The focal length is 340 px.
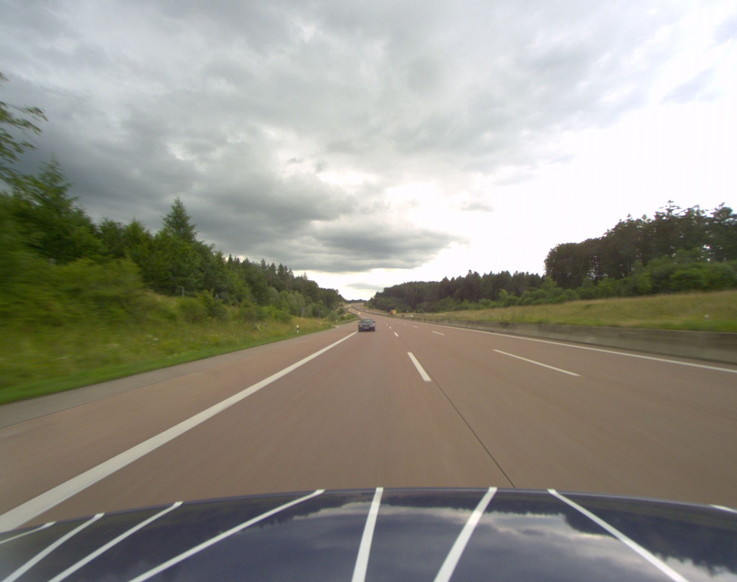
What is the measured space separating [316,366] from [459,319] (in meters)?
33.1

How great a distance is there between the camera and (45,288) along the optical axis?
556 inches

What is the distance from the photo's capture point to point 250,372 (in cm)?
1062

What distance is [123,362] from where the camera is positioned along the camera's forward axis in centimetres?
1291

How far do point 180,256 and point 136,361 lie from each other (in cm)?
2559

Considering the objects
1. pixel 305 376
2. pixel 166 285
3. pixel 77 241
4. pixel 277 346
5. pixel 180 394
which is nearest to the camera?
pixel 180 394

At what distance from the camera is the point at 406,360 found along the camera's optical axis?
12.0m

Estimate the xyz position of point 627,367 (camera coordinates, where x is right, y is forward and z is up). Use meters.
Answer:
(7.29, 8.98, -2.16)

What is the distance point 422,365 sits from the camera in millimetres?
10798

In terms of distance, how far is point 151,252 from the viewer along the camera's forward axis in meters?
33.8

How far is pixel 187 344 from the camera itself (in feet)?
59.6

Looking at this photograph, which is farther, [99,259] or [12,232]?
[99,259]

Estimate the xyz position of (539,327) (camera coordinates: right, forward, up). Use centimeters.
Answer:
(1037, 1975, -226)

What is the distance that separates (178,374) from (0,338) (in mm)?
5927

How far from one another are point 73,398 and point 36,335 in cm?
707

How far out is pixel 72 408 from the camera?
22.1ft

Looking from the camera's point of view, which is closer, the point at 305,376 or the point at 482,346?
the point at 305,376

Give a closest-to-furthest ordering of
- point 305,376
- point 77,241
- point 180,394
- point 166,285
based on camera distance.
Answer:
point 180,394 → point 305,376 → point 77,241 → point 166,285

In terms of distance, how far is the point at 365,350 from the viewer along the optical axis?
16320mm

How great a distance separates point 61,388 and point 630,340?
17.8 m

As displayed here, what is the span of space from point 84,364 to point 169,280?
25.3m

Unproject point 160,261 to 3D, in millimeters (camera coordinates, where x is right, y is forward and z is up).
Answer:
(-19603, 32878, 2679)

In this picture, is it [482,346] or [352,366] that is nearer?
[352,366]
